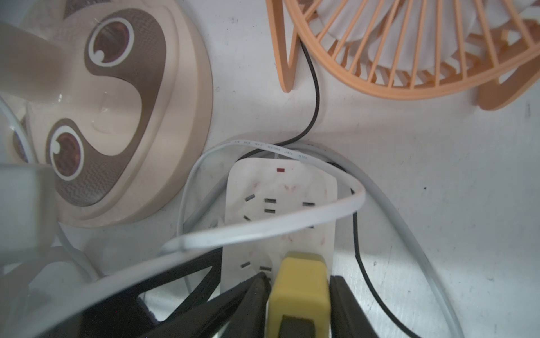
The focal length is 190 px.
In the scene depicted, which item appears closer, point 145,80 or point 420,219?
point 420,219

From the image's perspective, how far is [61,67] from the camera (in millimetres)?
175

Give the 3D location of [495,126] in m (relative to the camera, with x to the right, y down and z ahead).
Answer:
(0.152, -0.029, 0.129)

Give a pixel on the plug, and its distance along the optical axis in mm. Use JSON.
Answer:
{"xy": [297, 293], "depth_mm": 75}

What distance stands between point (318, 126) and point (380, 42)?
2.65 inches

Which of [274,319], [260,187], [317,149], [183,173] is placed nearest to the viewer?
[274,319]

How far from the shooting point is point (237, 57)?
16.9cm

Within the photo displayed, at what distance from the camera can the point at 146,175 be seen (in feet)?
0.536

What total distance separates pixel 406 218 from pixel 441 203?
0.082 feet

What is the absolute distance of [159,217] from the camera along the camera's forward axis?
179 mm

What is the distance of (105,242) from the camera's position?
188 mm

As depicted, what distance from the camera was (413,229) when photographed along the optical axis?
0.136 m

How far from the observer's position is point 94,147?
167 millimetres

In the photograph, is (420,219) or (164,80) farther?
(164,80)

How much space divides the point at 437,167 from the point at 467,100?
49 mm

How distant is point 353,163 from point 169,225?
0.170 metres

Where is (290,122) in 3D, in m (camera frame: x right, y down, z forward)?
(0.014, -0.039, 0.158)

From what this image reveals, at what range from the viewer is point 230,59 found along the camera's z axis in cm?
17.0
